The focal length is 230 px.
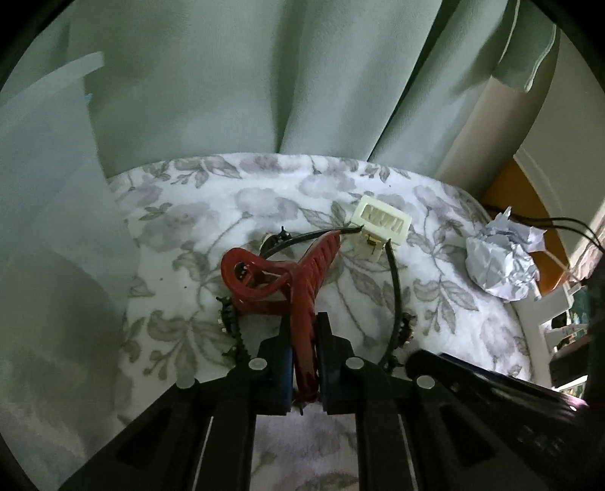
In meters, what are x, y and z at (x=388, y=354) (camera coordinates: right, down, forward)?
(0.059, 0.065, 0.141)

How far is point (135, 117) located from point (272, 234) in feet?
0.65

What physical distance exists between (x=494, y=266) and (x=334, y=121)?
215 mm

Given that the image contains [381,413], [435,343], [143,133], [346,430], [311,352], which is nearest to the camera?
[381,413]

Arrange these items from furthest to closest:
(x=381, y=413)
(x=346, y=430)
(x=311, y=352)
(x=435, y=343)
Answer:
1. (x=435, y=343)
2. (x=346, y=430)
3. (x=311, y=352)
4. (x=381, y=413)

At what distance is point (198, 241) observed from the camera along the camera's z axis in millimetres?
183

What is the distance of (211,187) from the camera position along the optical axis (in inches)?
8.70

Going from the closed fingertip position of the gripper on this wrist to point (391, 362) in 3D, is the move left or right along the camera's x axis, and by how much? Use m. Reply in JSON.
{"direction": "right", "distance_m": 0.062}

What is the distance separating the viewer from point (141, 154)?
0.676 feet

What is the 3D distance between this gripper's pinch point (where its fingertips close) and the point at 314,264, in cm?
3.3

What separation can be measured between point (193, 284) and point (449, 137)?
0.34 m

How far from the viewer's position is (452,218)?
0.828ft

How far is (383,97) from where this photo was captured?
178 millimetres

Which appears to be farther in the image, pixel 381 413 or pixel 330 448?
pixel 330 448

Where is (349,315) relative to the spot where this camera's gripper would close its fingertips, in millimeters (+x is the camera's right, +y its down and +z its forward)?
(35, 7, 33)

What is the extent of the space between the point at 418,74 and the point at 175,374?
0.33 meters

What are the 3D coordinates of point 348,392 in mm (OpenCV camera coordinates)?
(16, 45, 67)

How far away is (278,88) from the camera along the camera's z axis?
0.19 m

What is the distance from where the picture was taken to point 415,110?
0.19 metres

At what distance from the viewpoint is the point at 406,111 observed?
0.638ft

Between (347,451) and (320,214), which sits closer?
(347,451)

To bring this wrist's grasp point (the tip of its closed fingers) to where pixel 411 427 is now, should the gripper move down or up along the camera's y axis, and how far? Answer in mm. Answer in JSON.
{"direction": "down", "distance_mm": 19}

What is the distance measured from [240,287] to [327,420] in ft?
0.33

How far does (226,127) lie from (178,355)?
220 mm

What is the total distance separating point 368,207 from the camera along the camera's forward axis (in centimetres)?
19.6

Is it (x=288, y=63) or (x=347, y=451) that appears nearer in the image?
(x=347, y=451)

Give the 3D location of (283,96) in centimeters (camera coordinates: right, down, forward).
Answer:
(-1.8, -16.3, 19.2)
